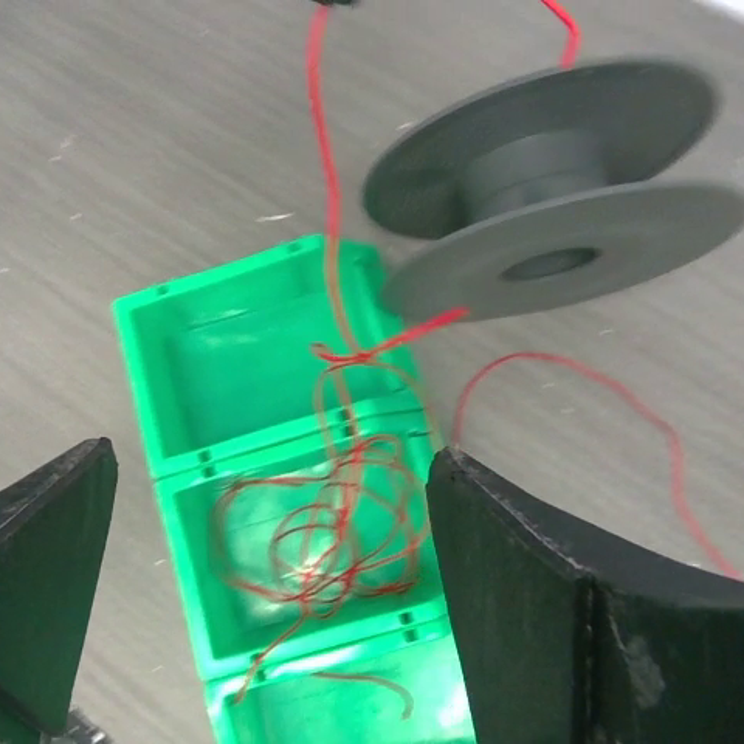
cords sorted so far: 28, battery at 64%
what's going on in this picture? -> a gripper's dark jaws are over a green compartmented tray with tangled red cord in it, next to an empty-looking grey spool on a wood-look surface.
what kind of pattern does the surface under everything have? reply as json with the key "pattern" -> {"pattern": "streaky wood grain"}
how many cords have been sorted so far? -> 28 cords have been sorted so far.
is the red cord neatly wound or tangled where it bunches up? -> loosely tangled
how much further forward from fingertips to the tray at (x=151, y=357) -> roughly 8.7 inches
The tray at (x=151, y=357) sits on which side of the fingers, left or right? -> left
